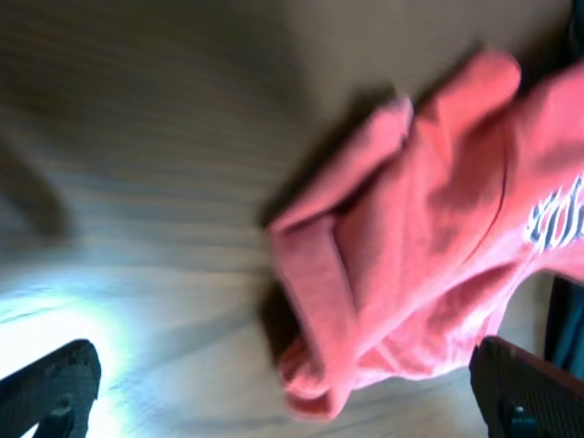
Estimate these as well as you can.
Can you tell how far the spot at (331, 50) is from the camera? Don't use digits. sixteen centimetres
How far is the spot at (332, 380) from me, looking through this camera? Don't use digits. seventeen centimetres
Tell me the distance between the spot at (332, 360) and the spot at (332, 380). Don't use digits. one centimetre
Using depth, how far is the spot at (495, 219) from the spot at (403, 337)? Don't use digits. eight centimetres
